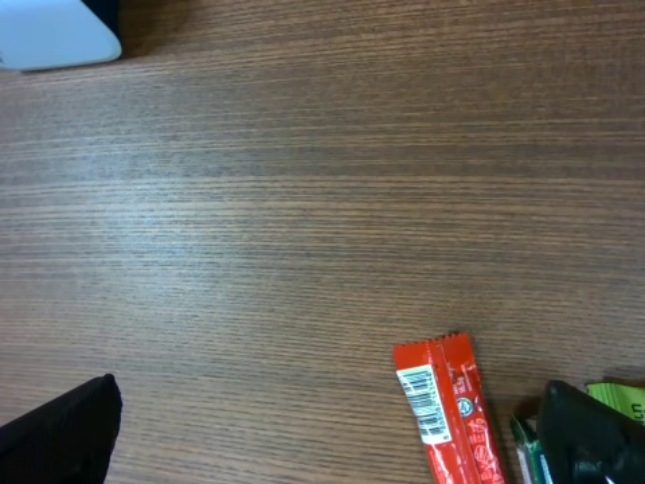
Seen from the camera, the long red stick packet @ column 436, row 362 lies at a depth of 19 cm.
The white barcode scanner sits 23 cm from the gripper's fingertips.
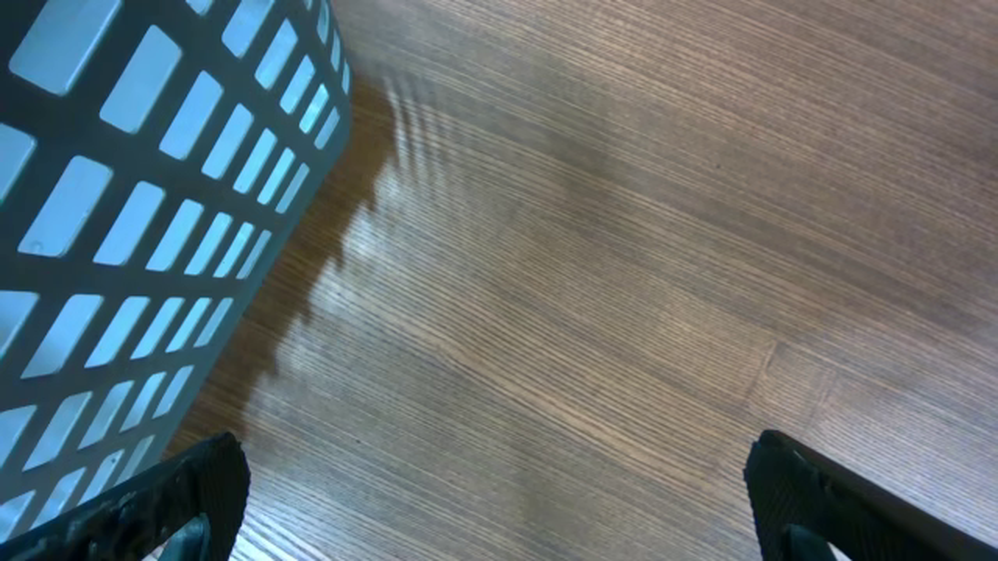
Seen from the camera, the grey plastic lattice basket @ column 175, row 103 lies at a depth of 14 cm.
